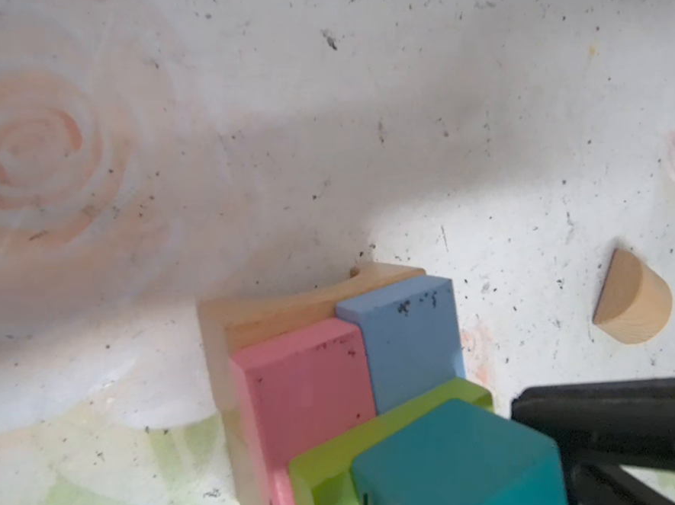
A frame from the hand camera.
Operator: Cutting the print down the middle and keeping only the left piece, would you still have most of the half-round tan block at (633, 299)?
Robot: no
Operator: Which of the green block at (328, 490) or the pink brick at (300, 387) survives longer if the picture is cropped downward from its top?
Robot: the green block
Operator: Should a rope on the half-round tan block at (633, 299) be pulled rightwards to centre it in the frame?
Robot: no
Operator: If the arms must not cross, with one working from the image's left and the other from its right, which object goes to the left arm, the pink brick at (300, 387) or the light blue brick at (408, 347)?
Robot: the pink brick
